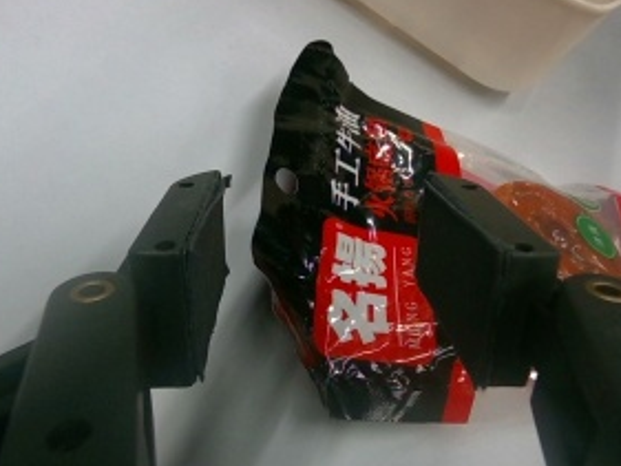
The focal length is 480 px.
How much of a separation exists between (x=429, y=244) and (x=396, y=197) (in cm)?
5.7

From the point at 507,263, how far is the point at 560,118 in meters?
0.194

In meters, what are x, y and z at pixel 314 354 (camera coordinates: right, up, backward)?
(0.001, -0.030, -0.117)

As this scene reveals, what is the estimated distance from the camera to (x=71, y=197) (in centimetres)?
12.7

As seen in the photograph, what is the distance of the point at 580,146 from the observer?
228 millimetres

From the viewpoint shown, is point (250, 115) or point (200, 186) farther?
point (250, 115)

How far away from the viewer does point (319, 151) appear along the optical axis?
0.488ft

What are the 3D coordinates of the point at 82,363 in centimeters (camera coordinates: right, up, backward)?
(-2.9, -1.7, -6.0)

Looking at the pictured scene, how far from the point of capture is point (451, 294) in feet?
0.301

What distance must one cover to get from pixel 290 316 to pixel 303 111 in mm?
66

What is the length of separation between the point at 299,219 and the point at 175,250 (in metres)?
0.060

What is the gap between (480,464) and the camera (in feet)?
0.420

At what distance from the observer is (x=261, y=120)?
167mm

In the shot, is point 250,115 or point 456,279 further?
point 250,115

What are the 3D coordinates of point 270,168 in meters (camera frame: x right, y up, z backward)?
(-0.011, 0.018, -0.133)

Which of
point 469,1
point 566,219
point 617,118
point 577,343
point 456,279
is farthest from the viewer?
point 617,118

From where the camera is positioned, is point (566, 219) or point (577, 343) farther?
point (566, 219)

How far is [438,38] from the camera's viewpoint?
20.6 centimetres

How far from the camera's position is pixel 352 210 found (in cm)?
14.6

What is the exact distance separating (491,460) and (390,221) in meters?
0.071

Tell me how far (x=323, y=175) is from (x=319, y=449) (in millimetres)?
76

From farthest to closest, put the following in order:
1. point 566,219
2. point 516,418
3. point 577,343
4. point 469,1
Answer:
point 469,1 > point 566,219 > point 516,418 > point 577,343

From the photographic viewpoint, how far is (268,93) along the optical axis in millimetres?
175
